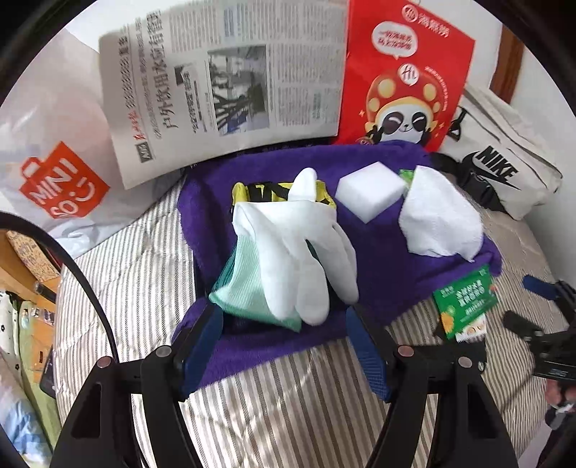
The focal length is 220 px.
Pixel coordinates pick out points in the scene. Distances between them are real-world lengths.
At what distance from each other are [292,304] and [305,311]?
1.0cm

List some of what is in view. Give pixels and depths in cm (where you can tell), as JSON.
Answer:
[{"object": "mint mesh pouch", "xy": [248, 288]}, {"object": "purple fleece towel", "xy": [389, 259], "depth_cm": 21.0}]

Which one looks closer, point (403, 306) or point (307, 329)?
point (307, 329)

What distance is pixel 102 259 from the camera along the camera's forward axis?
0.689ft

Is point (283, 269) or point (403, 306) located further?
point (403, 306)

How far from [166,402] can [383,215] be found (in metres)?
0.261

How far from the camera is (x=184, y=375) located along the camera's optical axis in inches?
2.55

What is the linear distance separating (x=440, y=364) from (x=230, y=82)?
274 millimetres

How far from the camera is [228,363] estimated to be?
0.142 m

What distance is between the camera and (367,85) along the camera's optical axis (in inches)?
8.19

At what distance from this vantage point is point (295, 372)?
160mm

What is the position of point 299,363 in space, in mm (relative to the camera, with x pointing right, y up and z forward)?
(12, -93, 164)

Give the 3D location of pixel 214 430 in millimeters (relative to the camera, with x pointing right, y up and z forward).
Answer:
(-57, -148, 130)

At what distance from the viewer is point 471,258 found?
17.2 cm

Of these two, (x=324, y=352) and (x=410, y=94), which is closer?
(x=324, y=352)

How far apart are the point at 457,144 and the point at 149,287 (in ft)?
1.675

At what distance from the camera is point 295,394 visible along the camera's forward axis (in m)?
0.150

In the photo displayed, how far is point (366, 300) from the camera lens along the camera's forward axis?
18.8 cm
